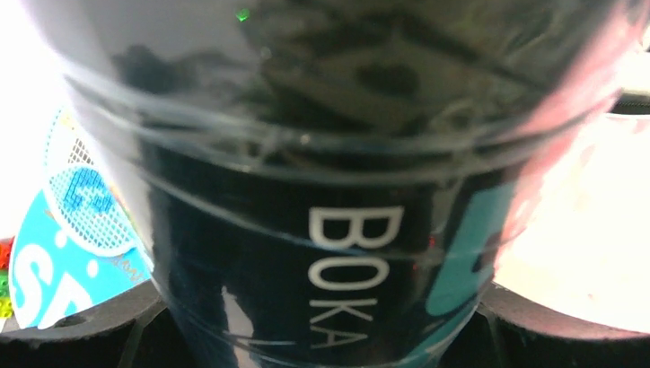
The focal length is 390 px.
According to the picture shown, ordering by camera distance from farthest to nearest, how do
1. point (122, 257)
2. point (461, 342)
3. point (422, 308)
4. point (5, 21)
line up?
point (5, 21) > point (122, 257) > point (461, 342) > point (422, 308)

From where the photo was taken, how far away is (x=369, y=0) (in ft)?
0.117

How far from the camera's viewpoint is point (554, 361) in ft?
0.170

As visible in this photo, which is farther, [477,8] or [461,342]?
[461,342]

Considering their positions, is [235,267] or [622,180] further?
[622,180]

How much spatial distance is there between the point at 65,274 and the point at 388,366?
52.3 centimetres

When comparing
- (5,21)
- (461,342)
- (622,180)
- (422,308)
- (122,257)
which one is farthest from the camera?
(5,21)

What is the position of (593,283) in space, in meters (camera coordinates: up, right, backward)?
(-0.062, 0.168, -0.238)

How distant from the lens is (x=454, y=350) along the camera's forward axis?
9.0cm

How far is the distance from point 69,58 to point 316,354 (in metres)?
0.054

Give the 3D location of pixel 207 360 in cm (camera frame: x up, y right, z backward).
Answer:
(-3.7, -2.4, -7.9)

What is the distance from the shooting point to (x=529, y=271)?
0.255m

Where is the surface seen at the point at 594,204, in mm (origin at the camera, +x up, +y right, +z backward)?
(-13, 171, -243)

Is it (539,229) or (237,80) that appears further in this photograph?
(539,229)

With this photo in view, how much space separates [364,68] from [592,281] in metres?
0.269

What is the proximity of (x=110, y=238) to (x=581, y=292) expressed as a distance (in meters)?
0.442

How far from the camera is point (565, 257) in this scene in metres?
0.247

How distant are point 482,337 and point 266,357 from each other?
4.2 centimetres

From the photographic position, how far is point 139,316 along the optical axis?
0.075 metres

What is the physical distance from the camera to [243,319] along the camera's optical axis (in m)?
0.060

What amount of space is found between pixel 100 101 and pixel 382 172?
1.31 inches

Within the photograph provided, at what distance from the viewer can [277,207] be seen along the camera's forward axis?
4.6 centimetres

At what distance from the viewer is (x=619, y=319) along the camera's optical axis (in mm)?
229
